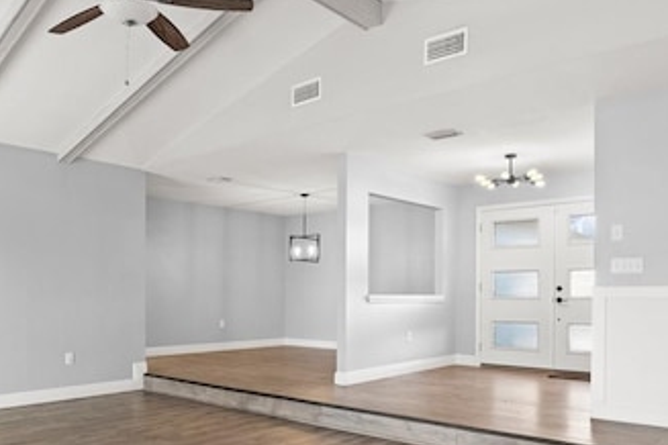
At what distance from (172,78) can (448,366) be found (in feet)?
17.9

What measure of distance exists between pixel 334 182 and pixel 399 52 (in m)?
3.50

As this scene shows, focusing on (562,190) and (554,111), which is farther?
(562,190)

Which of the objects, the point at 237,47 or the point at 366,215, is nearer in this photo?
the point at 237,47

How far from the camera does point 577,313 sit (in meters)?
7.99

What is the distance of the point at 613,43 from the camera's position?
411 cm

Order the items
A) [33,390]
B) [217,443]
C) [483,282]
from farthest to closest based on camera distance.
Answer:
1. [483,282]
2. [33,390]
3. [217,443]

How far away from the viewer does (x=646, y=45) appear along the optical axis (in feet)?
13.4

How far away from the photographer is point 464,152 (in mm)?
6750

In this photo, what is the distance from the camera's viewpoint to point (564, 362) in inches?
314

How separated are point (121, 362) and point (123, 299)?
0.79 metres

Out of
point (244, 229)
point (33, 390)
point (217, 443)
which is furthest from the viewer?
point (244, 229)

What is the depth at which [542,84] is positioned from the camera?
15.5 ft

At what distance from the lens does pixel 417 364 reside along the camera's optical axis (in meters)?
7.81

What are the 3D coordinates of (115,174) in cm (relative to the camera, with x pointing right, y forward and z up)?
(-270, 710, 56)

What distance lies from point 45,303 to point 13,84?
238cm

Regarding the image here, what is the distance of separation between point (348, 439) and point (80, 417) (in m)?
2.69

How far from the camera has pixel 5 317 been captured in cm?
587

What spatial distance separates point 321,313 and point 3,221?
6.28 meters

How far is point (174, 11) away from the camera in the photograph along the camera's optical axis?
181 inches

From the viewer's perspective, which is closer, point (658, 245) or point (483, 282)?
point (658, 245)

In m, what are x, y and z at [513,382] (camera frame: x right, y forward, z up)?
(2.11, 6.91, -1.93)

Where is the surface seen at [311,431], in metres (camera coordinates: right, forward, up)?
(-0.21, 5.05, -1.90)
